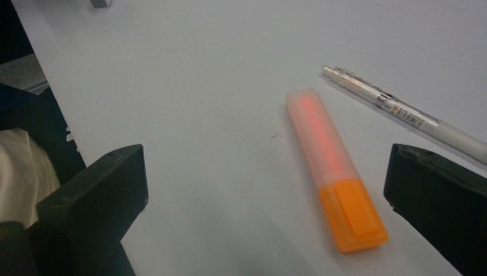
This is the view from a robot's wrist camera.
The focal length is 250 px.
Turned upside down by a half turn, would the image show the orange highlighter at column 357, row 228 in its right half?
no
In a vertically flipped version of this photo, is the pen at column 435, row 128 on the left or right?
right
The pen at column 435, row 128 would vanish from the frame earliest under a pan in which direction, left or right?
left
